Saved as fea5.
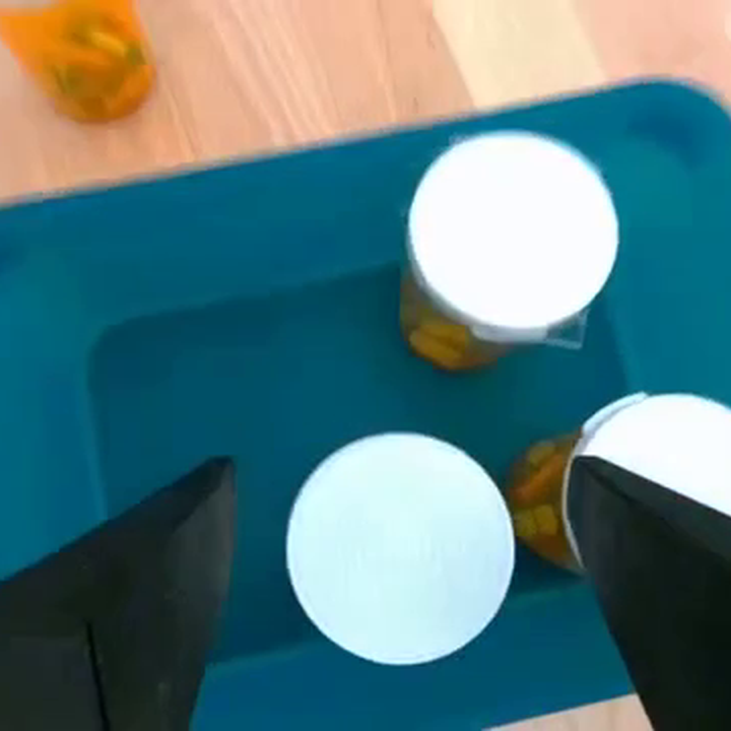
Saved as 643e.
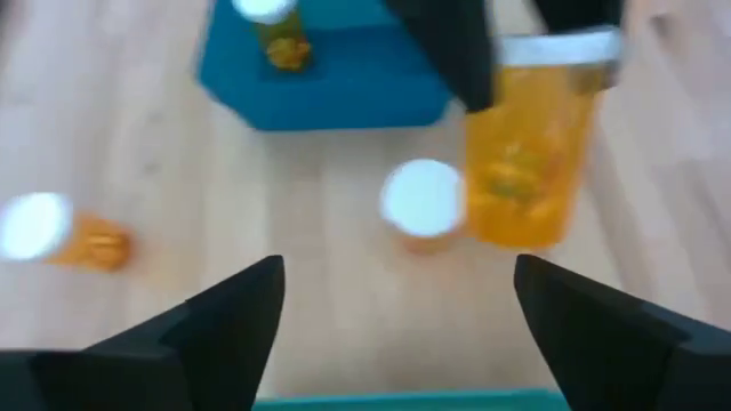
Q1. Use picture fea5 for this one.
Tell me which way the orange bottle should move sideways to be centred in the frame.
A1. Right

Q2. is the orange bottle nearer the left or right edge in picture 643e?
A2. Right

